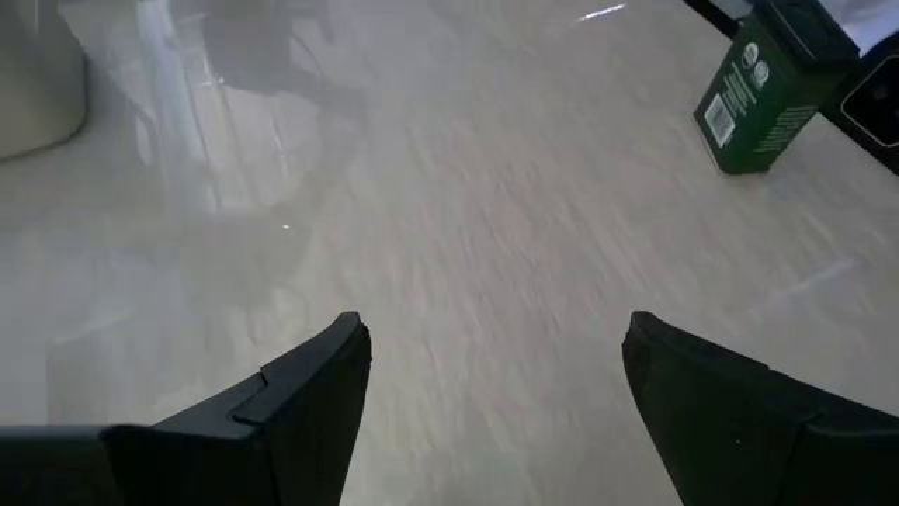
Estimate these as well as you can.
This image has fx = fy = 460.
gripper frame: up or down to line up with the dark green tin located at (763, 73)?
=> up
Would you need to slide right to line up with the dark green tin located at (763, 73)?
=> yes
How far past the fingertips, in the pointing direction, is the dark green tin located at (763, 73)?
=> 16.1 centimeters
